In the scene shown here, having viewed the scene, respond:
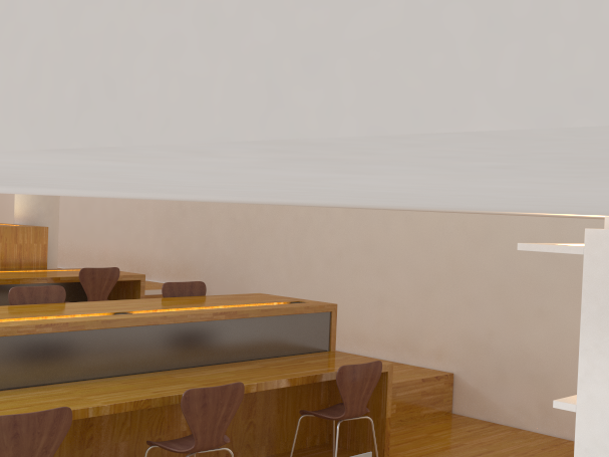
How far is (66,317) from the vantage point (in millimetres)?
4753

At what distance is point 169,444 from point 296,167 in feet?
13.9

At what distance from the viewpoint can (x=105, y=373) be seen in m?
4.68

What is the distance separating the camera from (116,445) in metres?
4.70

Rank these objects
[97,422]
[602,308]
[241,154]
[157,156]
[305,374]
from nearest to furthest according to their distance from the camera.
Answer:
1. [241,154]
2. [157,156]
3. [602,308]
4. [97,422]
5. [305,374]

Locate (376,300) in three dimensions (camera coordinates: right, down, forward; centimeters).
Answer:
(61, 61, 758)

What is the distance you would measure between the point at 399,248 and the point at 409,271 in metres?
0.21

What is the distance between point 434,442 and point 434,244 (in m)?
1.71

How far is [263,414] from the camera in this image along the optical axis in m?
5.48

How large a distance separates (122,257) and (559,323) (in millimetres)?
5365

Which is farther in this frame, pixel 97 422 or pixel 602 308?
pixel 97 422

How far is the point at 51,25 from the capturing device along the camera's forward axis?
216 mm

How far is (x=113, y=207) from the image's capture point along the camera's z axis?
404 inches

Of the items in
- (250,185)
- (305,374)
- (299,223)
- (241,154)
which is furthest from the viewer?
(299,223)

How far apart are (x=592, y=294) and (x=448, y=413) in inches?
209

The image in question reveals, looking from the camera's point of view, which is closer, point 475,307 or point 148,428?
point 148,428

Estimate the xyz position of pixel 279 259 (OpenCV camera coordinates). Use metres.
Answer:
(-0.24, 0.29, 8.38)

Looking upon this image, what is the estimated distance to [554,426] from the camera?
21.2ft

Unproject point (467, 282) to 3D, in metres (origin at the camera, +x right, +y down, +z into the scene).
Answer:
(1.25, 0.42, 6.97)

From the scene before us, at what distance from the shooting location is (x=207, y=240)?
9100 mm

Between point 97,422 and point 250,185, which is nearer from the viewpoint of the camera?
point 250,185

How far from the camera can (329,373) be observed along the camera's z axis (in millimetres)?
5177

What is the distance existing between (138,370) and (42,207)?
13.0ft
